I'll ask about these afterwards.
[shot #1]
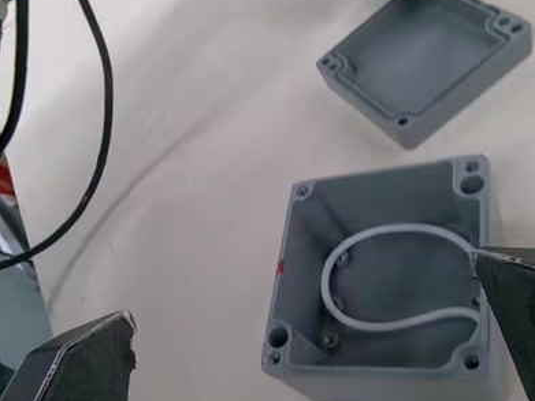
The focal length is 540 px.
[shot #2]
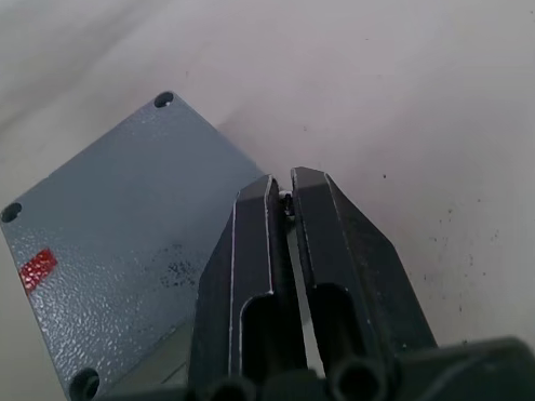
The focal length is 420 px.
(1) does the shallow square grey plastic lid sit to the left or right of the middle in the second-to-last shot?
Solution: right
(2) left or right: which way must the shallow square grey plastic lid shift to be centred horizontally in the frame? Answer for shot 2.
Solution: right
